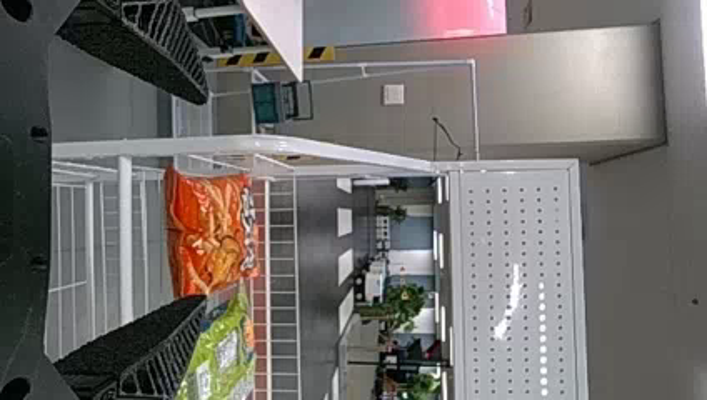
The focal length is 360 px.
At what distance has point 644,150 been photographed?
2204 millimetres

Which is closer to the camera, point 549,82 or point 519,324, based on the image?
point 519,324

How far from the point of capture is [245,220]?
0.48 m

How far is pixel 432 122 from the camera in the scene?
2.22 m

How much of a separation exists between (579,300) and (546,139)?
1.81m

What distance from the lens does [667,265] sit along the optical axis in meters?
2.04

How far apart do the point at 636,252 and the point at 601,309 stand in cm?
66.6

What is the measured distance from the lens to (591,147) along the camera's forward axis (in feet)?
7.27

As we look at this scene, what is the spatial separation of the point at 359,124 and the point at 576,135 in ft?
4.18

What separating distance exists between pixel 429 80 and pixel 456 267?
185.8cm

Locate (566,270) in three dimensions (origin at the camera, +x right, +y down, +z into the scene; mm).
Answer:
(327, 112, 553)

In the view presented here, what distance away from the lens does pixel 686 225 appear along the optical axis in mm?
1898

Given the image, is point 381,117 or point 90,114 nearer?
point 90,114

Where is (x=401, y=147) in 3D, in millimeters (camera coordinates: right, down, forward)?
(295, -318, 2256)

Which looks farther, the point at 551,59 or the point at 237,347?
the point at 551,59

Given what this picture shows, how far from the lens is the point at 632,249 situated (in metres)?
2.35

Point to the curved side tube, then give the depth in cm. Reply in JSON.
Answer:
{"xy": [207, 145], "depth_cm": 33.5}

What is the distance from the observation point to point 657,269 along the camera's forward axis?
212.7cm
